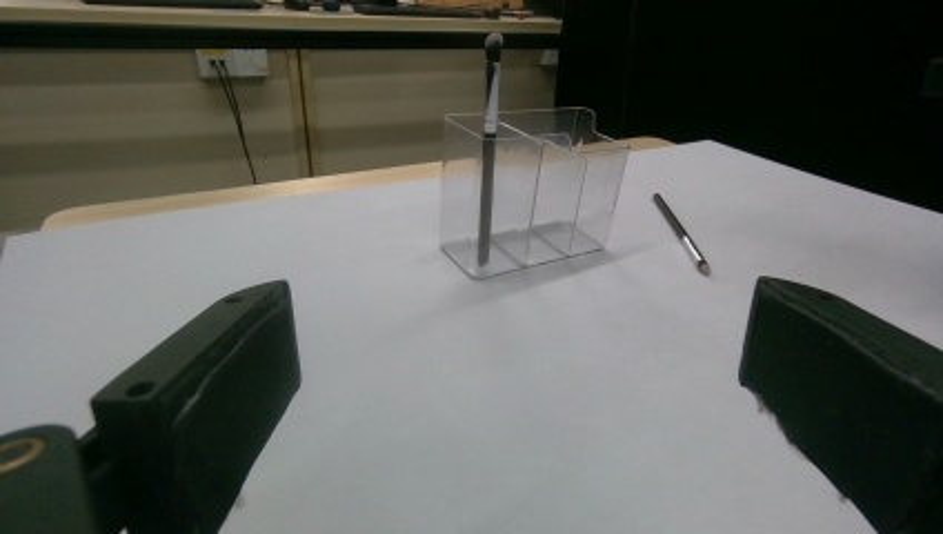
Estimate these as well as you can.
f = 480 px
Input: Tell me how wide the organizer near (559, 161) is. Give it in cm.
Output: 13.1cm.
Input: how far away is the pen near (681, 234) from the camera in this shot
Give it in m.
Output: 0.420m.
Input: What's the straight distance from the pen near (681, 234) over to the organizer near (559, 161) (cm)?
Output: 16.5cm.
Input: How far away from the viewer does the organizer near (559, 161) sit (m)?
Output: 0.321m.
